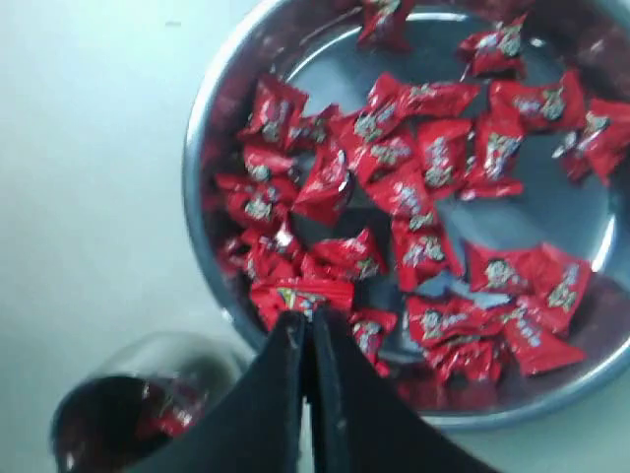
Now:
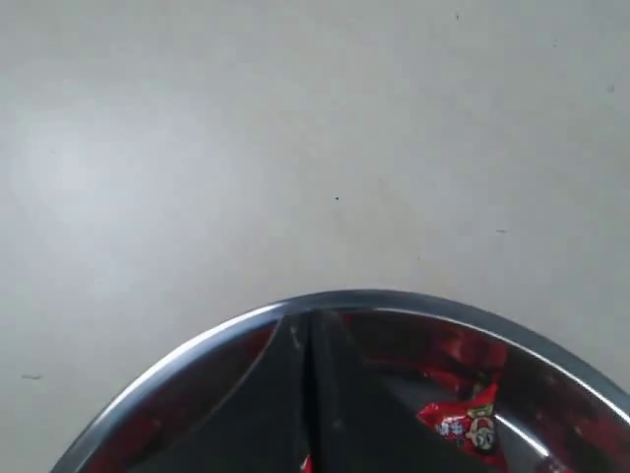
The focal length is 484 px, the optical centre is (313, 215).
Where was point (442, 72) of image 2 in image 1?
out of view
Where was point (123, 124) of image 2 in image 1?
out of view
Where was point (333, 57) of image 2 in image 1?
out of view
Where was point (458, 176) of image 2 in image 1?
out of view
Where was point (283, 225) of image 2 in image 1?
out of view
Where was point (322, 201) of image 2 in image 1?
out of view
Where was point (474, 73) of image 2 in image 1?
out of view
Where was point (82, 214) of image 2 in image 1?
out of view
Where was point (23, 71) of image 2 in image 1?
out of view
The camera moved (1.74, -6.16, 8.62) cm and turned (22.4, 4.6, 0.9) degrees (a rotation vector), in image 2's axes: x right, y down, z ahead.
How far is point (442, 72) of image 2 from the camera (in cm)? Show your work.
Same point in image 1: out of view, so can't triangulate
Estimated depth ≈ 24.9 cm
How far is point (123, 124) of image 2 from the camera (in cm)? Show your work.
Same point in image 1: out of view, so can't triangulate
Estimated depth ≈ 24.4 cm
